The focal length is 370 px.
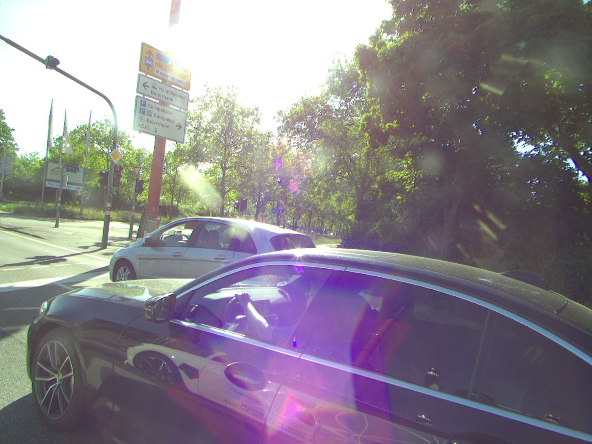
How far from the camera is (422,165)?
40.8 feet

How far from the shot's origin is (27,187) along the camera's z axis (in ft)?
194

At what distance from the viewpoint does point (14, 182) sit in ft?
192

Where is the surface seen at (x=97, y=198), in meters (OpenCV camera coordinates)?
(-41.03, -4.60, 74.07)

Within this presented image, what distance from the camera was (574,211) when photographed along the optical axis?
13.9 meters

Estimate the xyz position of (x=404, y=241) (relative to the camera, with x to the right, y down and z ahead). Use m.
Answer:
(4.56, 0.81, 15.50)

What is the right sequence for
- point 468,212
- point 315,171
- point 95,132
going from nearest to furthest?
1. point 468,212
2. point 315,171
3. point 95,132

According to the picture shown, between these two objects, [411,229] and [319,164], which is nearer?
[411,229]

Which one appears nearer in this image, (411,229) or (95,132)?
(411,229)

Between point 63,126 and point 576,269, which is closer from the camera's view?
point 576,269

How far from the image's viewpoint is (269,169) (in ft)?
118

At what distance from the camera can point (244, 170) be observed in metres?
38.8

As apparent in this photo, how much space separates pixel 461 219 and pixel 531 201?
2642 mm

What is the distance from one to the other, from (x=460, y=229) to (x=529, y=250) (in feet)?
11.1

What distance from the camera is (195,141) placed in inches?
1371

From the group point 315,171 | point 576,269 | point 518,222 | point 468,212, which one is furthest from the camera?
point 315,171

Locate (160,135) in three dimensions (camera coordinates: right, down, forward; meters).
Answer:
(-4.86, -2.99, 13.01)

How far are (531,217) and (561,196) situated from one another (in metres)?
1.36

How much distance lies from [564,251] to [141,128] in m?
14.7

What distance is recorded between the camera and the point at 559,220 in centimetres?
1484

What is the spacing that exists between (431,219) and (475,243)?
2074mm

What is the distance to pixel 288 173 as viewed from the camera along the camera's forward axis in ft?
104

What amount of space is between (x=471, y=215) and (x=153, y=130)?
46.0ft
